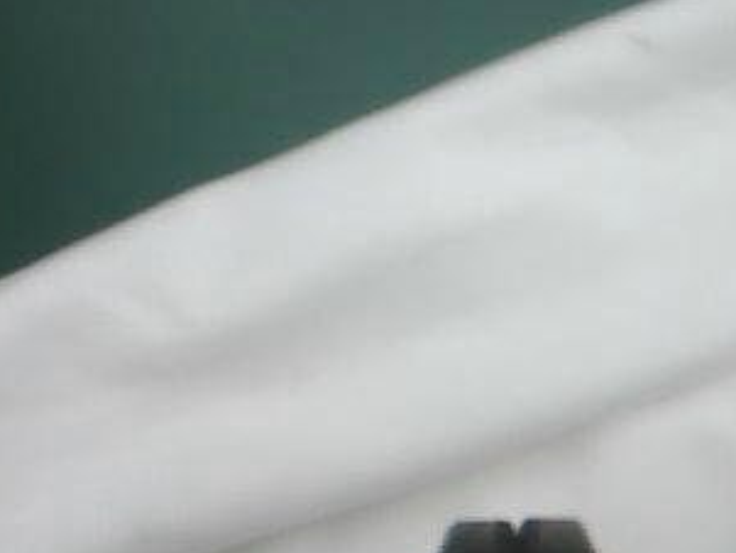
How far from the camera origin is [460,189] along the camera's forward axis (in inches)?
9.53

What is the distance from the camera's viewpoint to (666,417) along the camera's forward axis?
9.81 inches

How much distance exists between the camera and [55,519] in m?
0.240

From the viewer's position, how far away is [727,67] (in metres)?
0.245

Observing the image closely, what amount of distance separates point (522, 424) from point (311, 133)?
0.245ft

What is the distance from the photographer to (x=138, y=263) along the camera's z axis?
9.46 inches

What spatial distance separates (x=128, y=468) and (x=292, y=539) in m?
0.035

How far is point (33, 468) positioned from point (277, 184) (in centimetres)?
7.1

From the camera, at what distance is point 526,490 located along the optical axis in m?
0.246

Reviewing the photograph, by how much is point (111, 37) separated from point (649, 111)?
111 millimetres

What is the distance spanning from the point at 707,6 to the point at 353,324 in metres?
0.097

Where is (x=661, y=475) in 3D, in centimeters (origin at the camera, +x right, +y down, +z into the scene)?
(6.1, 4.2, 24.8)

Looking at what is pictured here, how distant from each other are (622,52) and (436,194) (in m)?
0.048

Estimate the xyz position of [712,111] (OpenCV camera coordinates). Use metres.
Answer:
(0.072, -0.035, 0.247)

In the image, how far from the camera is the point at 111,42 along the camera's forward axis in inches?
10.07

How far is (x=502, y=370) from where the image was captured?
0.245m

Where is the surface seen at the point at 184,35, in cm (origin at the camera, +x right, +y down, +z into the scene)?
(-3.7, -5.0, 25.6)

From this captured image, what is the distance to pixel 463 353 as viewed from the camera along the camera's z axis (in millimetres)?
245
